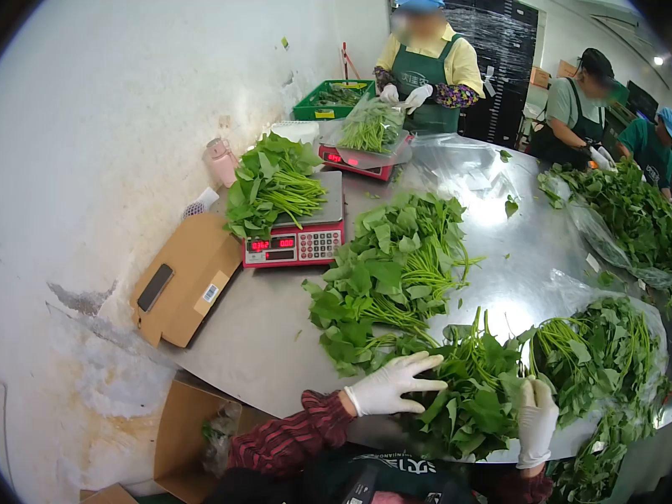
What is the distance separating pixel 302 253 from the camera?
712mm

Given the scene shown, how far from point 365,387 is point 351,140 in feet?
2.68

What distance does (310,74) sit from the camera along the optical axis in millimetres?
1571

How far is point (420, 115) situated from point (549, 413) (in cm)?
130.8

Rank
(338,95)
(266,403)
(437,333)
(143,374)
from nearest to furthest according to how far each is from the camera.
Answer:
(266,403) → (437,333) → (143,374) → (338,95)

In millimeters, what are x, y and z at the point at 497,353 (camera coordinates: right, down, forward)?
(306, 187, 390)

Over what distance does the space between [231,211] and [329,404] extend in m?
0.55

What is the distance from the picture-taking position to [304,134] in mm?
1173

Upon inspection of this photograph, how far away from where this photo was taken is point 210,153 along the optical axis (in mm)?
900

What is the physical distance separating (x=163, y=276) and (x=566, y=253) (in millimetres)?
1384

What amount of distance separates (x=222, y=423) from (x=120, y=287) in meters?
0.94

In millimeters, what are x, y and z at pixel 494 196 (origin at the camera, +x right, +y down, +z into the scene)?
(624, -226, 862)

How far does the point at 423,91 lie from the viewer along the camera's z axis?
0.89m

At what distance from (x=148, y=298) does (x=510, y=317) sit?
1067 mm

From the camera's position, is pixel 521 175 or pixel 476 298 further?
pixel 521 175

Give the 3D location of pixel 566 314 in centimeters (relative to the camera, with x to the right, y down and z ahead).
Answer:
(71.8, 18.3, 54.1)

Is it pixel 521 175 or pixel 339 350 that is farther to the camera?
pixel 521 175

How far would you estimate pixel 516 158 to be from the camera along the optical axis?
3.181 feet

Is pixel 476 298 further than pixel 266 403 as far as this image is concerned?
Yes

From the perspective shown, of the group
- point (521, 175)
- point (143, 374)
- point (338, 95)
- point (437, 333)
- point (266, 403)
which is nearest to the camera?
point (266, 403)

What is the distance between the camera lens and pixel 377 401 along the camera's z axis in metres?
0.33

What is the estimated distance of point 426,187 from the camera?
0.90m

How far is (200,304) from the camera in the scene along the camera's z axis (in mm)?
658
